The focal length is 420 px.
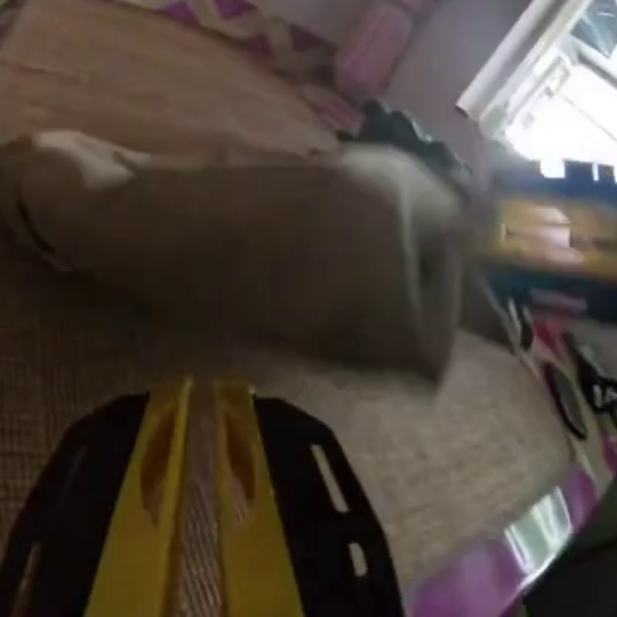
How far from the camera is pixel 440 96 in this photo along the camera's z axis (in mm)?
1792

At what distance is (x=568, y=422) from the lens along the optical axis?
762 millimetres

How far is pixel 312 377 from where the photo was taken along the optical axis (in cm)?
36.9

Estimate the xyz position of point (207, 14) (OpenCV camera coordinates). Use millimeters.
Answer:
(-373, -1362, 1665)

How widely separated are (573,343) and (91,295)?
1.320 metres

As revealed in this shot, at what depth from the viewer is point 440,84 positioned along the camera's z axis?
1788 millimetres

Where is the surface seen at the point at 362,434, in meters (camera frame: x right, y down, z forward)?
(0.050, 0.108, 0.361)

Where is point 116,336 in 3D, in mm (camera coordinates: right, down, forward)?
(-130, 16, 267)

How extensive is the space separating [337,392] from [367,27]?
2059 millimetres

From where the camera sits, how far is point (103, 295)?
283mm

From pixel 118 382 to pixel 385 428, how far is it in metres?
0.249

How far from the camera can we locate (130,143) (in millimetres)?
505

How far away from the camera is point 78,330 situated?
0.251m

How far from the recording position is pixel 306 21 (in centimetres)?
190.7

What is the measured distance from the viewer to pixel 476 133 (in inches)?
66.62
